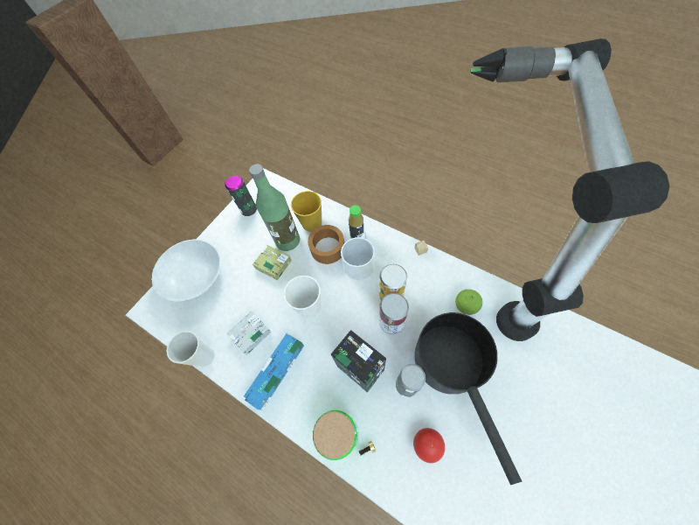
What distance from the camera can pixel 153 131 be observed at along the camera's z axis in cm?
200.6

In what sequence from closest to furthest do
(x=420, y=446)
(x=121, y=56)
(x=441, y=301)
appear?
(x=420, y=446) → (x=441, y=301) → (x=121, y=56)

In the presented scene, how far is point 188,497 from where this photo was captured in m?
1.268

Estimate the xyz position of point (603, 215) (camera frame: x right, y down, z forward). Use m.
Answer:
(0.348, -0.064, 0.449)

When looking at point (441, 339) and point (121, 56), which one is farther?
point (121, 56)

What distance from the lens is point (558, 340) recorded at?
0.804m

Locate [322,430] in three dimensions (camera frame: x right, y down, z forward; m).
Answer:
(-0.052, 0.328, 0.643)

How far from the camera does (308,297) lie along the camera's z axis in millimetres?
895

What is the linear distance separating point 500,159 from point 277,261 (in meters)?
1.618

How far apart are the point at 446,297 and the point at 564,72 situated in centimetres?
59.4

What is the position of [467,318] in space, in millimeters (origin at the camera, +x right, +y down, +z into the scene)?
(273, 128, 756)

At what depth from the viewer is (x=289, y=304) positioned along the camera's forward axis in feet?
2.600

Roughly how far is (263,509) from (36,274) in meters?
1.726

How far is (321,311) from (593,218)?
2.043ft

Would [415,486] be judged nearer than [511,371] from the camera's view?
Yes

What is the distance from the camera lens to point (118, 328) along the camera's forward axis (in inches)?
63.40

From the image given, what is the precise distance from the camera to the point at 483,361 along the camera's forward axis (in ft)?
2.565

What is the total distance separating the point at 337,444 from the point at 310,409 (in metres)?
0.156

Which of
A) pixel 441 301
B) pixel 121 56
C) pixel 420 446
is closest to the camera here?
pixel 420 446

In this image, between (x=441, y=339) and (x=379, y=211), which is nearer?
(x=441, y=339)

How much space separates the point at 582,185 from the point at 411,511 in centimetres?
68.3

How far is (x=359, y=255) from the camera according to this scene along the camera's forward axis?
94.5 centimetres

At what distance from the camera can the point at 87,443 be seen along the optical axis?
54.36 inches
